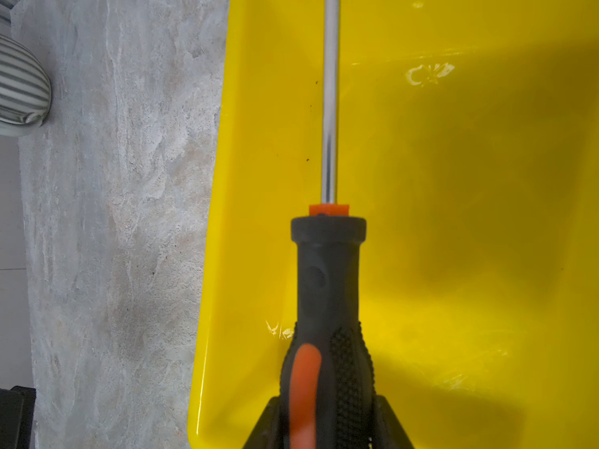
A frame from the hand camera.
The up/down move of the end effector in its own frame that lines it up with the yellow bin at [497, 207] is 0.040m up.
The remaining forward travel before the fingers are even with the yellow bin at [497, 207] is 0.081m.
The TCP must translate sideways to align with the yellow bin at [497, 207], by 0.094m right.
